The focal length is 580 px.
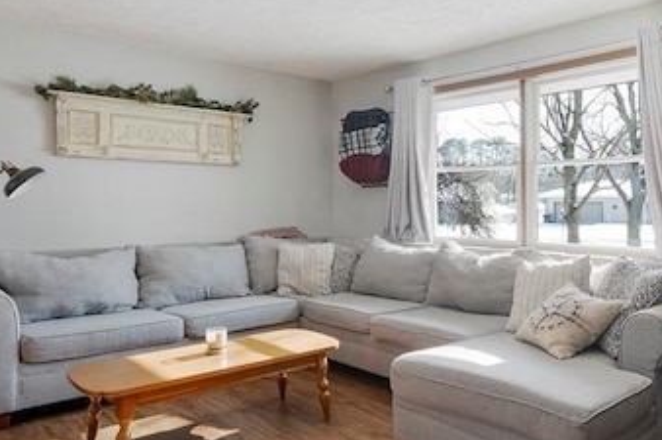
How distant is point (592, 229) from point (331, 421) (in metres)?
2.01

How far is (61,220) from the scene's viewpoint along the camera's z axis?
14.3 ft

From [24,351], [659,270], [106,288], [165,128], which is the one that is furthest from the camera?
[165,128]

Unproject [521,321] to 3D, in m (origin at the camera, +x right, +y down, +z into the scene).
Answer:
(0.97, 0.52, 2.81)

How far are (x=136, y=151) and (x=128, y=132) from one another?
149mm

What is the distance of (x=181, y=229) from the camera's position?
15.8 feet

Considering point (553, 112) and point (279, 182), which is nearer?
point (553, 112)

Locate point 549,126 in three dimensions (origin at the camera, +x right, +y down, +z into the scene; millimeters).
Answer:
(1516, -652, 3811)

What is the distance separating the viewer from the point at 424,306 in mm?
3811

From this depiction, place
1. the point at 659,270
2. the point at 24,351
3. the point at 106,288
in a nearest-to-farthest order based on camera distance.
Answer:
the point at 659,270
the point at 24,351
the point at 106,288

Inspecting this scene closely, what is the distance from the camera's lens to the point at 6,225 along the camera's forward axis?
421 centimetres

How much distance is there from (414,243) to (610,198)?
1.58 meters

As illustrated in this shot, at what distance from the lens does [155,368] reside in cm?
277

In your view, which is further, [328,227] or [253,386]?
[328,227]

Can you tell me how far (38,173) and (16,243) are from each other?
0.88 m

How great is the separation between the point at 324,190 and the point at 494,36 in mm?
2276

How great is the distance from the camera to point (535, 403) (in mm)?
1912

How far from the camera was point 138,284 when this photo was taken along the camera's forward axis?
4137mm

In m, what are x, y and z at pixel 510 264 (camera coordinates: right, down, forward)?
(1.08, 0.27, 3.34)

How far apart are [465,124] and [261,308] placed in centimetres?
208

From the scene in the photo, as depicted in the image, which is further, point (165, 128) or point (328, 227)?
point (328, 227)

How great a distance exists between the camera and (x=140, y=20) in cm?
398

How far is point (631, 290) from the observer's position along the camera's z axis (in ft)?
8.13
